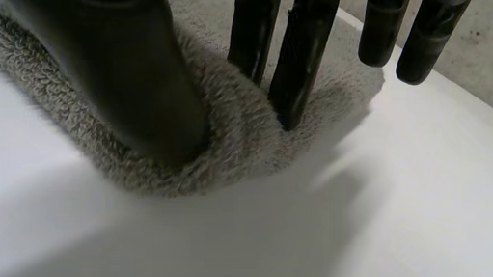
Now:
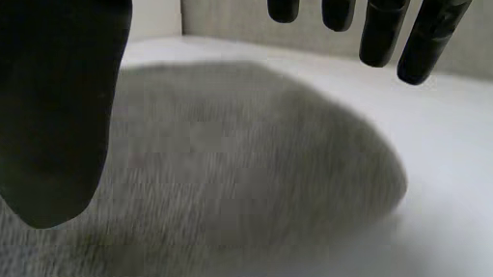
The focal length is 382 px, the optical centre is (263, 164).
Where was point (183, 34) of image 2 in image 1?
out of view
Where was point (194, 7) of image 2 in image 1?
out of view
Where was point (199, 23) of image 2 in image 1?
out of view
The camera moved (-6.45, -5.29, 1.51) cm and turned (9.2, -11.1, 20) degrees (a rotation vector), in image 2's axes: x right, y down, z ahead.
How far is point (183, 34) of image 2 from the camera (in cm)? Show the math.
Same point in image 1: out of view, so can't triangulate
Estimated depth ≈ 98.3 cm
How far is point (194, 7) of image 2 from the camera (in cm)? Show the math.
Same point in image 1: out of view, so can't triangulate
Estimated depth ≈ 93.4 cm
